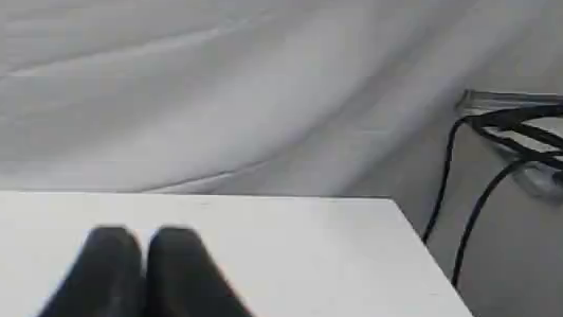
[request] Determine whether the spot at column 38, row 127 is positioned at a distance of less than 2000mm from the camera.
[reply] yes
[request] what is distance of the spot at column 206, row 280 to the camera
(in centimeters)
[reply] ~10.2cm
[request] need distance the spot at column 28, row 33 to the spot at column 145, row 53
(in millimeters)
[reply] ~150mm
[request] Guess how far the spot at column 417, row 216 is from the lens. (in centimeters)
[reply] ~142.6cm
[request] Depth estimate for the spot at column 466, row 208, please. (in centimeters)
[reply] ~128.5cm
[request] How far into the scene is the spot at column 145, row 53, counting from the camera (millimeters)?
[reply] ~1185mm
